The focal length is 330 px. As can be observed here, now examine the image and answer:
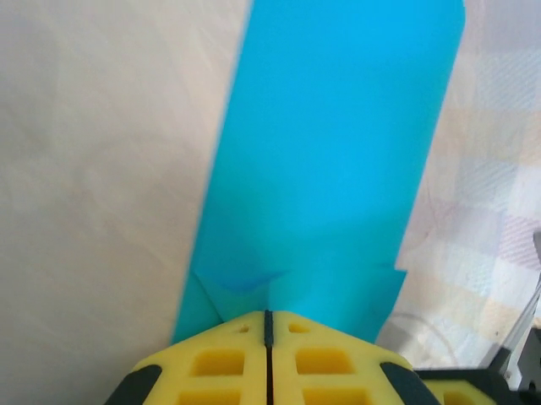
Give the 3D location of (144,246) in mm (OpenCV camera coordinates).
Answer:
(-24, 8, 65)

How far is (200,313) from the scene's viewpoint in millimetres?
78

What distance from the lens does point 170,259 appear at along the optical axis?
69mm

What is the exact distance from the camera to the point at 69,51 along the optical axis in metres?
0.049

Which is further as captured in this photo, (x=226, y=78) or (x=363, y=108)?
(x=363, y=108)

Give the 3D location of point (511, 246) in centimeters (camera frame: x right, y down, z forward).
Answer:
(23.0, 4.0, 30.7)

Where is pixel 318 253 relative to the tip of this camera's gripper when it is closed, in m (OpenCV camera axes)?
(0.016, -0.019, 0.012)

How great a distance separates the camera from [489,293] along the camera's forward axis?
29.1cm

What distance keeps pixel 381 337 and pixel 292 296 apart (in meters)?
0.077

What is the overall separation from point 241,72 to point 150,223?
0.036 metres

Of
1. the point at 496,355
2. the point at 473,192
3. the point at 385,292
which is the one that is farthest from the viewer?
the point at 496,355

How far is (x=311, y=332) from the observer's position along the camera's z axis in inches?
2.99

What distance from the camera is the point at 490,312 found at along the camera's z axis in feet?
1.032

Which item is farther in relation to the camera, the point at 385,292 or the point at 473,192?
the point at 473,192

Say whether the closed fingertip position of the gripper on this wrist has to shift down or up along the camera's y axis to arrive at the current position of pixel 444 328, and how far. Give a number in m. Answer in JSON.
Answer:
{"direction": "down", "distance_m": 0.049}

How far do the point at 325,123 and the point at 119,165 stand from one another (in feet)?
0.183

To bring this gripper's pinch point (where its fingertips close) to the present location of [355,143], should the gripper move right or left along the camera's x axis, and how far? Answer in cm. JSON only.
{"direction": "right", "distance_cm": 2.7}

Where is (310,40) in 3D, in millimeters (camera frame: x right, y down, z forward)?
(11, -40, 81)

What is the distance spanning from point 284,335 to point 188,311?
0.022 meters

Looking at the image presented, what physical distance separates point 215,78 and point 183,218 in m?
0.029

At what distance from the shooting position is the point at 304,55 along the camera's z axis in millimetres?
81

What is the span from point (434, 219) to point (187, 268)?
0.445 feet

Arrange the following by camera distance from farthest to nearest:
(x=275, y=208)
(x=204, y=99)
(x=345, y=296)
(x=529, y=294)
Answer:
(x=529, y=294)
(x=345, y=296)
(x=275, y=208)
(x=204, y=99)

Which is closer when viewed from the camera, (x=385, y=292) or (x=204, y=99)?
(x=204, y=99)

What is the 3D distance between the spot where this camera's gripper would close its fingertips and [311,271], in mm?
23

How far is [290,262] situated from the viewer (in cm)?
9.6

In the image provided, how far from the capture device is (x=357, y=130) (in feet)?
0.337
